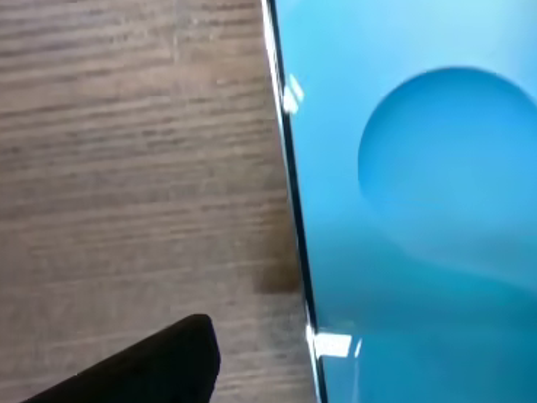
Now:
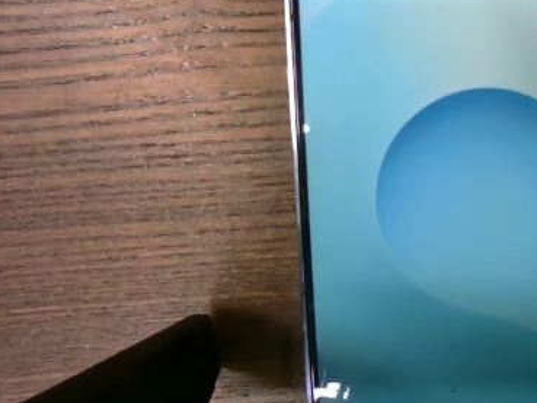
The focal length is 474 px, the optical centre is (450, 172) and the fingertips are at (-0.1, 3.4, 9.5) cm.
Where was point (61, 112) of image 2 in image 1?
[67, 107]
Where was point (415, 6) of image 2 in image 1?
out of view
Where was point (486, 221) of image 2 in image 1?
[459, 188]
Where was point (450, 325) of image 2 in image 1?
[432, 280]
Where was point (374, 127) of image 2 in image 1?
[353, 105]
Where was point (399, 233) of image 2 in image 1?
[381, 202]
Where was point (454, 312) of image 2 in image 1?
[435, 269]
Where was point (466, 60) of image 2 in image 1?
[431, 42]
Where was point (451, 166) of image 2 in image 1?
[424, 140]
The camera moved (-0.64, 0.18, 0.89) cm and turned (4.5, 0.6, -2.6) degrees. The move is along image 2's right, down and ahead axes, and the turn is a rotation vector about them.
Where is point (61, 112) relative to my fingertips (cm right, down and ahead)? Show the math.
Match in image 1: (67, 107)
Lens distortion: small, but the parallax is too slight for a reliable depth
Depth by eye ~ 9.4 cm
Right of the camera = (x - centre x) * depth / focal length = (61 - 450) * 9.4 / 474 = -7.7 cm
Down from the camera = (y - centre y) * depth / focal length = (112 - 172) * 9.4 / 474 = -1.2 cm
Offset = (right, down, depth) - fingertips = (-7.7, -1.2, 9.4) - (-0.1, 3.4, 9.5) = (-7.6, -4.6, -0.1) cm
Between the fingers? no
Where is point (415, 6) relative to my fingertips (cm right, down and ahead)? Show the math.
Match in image 1: out of view, so can't triangulate
Depth by eye ~ 8.5 cm
Right of the camera = (x - centre x) * depth / focal length = (415 - 450) * 8.5 / 474 = -0.6 cm
Down from the camera = (y - centre y) * depth / focal length = (6 - 172) * 8.5 / 474 = -3.0 cm
Offset = (right, down, depth) - fingertips = (-0.6, -3.0, 8.5) - (-0.1, 3.4, 9.5) = (-0.5, -6.4, -1.0) cm
Between the fingers? no
